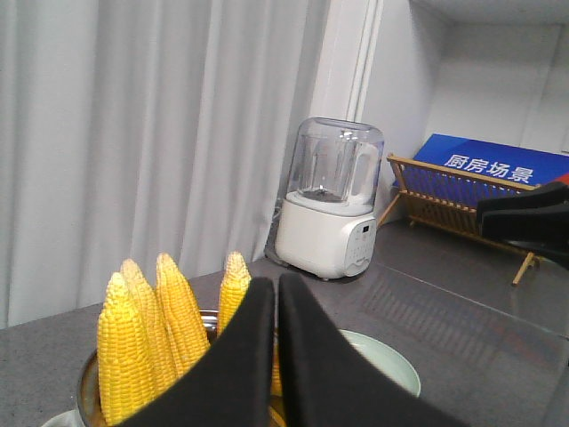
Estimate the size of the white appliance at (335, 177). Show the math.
True span ~ 36.6 cm
Opposite edges: (318, 276), (346, 121)
Apparent span = sqrt((346 - 318)**2 + (276 - 121)**2) = 158 px
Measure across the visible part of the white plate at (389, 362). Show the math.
True span ~ 14.3 cm
Opposite edges: (351, 331), (420, 387)
Apparent span = sqrt((420 - 351)**2 + (387 - 331)**2) = 89 px
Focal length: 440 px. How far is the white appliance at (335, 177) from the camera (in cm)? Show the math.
Depth = focal length * true span / apparent span = 440 * 36.6 / 158 = 101.9 cm
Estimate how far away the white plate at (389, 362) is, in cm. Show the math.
Depth = focal length * true span / apparent span = 440 * 14.3 / 89 = 70.7 cm
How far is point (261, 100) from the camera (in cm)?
93.9
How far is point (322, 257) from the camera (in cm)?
99.6
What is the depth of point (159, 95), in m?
0.758
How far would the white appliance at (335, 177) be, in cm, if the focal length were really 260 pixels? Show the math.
Depth = focal length * true span / apparent span = 260 * 36.6 / 158 = 60.2 cm
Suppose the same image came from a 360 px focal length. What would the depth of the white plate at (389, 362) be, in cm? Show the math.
Depth = focal length * true span / apparent span = 360 * 14.3 / 89 = 57.8 cm
